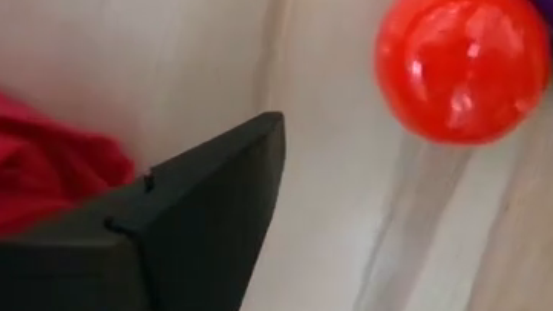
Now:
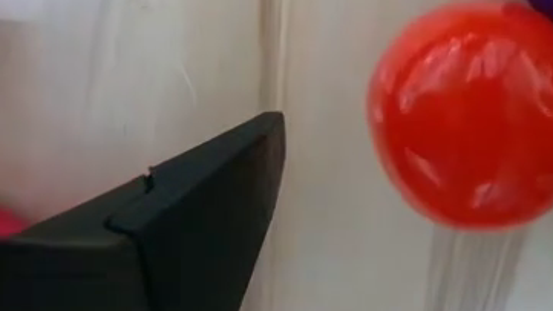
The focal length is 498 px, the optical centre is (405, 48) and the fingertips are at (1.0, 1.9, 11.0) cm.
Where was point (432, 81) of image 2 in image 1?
[434, 33]
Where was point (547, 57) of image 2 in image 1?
[520, 23]
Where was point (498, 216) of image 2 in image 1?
[465, 137]
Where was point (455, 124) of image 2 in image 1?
[447, 67]
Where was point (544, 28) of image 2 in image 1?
out of view
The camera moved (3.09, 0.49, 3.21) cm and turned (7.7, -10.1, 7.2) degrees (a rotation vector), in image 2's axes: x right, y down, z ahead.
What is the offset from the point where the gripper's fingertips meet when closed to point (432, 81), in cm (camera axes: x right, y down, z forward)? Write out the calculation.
Match in image 1: (434, 33)
Lens distortion: small
Corrected for the turn = (434, 33) rotated by (-7.7, 10.1, -7.2) degrees = (526, 91)
Shift in x = 526 - 432 = 94 px
Pixels from centre = 526 - 405 = 121 px
Depth = (focal length * move right - pixels from centre * move ahead) / shift = (498 * 3.09 - 121 * 3.21) / 94 = (1538.82 - 388.41) / 94 = 1150.41 / 94 = 12.2 cm
Right of the camera = (x - centre x) * depth / focal length = (432 - 405) * 12.2 / 498 = 0.7 cm
Down from the camera = (y - centre y) * depth / focal length = (81 - 48) * 12.2 / 498 = 0.8 cm
Offset = (right, down, depth) - fingertips = (0.7, 0.8, 12.2) - (1.0, 1.9, 11.0) = (-0.3, -1.1, 1.2) cm
If I closed now, would that point be between the fingertips? no
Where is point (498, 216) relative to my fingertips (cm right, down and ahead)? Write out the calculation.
Match in image 1: (465, 137)
Lens distortion: small
Corrected for the turn = (465, 137) rotated by (-7.7, 10.1, -7.2) degrees = (577, 199)
Shift in x = 577 - 498 = 79 px
Pixels from centre = 577 - 405 = 172 px
Depth = (focal length * move right - pixels from centre * move ahead) / shift = (498 * 3.09 - 172 * 3.21) / 79 = (1538.82 - 552.12) / 79 = 986.7 / 79 = 12.5 cm
Right of the camera = (x - centre x) * depth / focal length = (498 - 405) * 12.5 / 498 = 2.3 cm
Down from the camera = (y - centre y) * depth / focal length = (216 - 48) * 12.5 / 498 = 4.2 cm
Offset = (right, down, depth) - fingertips = (2.3, 4.2, 12.5) - (1.0, 1.9, 11.0) = (1.3, 2.3, 1.5) cm
If I closed now, would that point be between the fingertips? no
